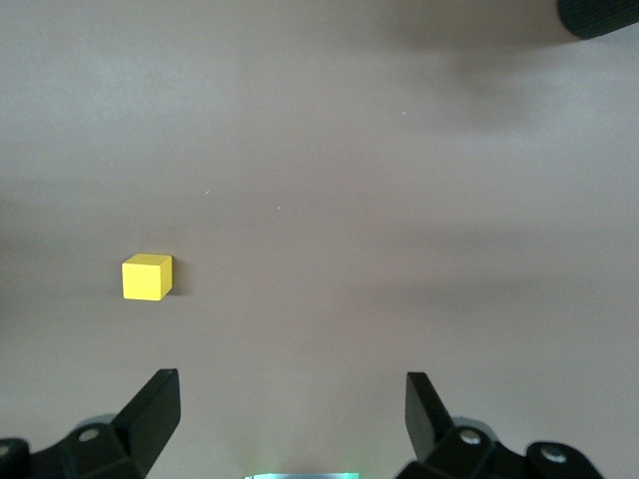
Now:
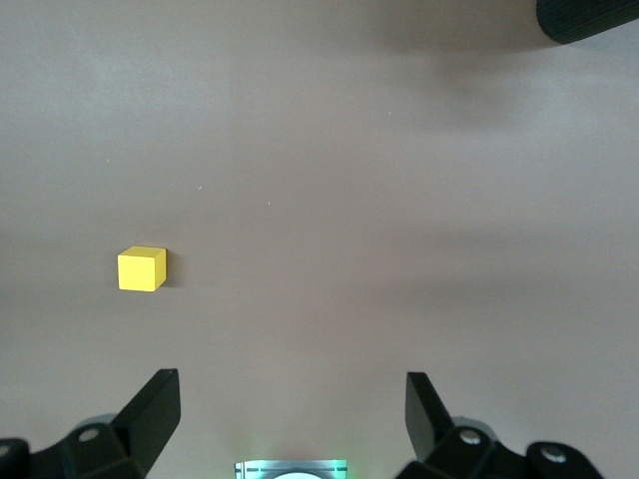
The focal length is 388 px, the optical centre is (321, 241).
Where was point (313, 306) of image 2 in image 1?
[324, 314]
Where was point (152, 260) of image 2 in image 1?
[157, 268]
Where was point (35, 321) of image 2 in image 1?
[37, 331]
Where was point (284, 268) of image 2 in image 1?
[294, 275]
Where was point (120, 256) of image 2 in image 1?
[124, 265]
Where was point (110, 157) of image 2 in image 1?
[113, 161]
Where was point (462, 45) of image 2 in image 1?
[479, 42]
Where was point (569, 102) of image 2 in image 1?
[591, 100]
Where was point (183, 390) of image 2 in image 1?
[190, 401]
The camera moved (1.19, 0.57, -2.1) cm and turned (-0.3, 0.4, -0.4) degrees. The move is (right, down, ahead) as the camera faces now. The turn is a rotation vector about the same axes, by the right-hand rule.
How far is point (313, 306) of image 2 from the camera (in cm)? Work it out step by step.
Same point in image 1: (324, 314)
Lens distortion: small
Corrected for the turn = (324, 314) rotated by (0.3, -0.4, 0.4) degrees = (321, 312)
Parallax in x = 321 - 313 = 8 px, too small to triangulate
Depth by eye ≈ 59.9 cm
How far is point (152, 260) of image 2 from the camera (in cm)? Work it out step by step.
Same point in image 1: (157, 268)
Lens distortion: small
Corrected for the turn = (157, 268) rotated by (0.3, -0.4, 0.4) degrees = (154, 265)
Parallax in y = 265 - 260 = 5 px, too small to triangulate
Depth by eye ≈ 52.4 cm
